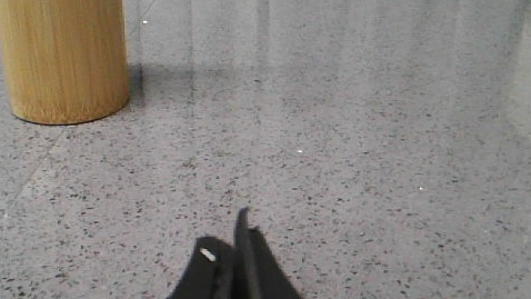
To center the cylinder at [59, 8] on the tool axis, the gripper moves 9.9 cm to the left and 2.3 cm up.
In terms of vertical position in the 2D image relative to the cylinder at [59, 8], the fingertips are further down.
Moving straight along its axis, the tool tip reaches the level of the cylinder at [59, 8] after 22.6 cm.
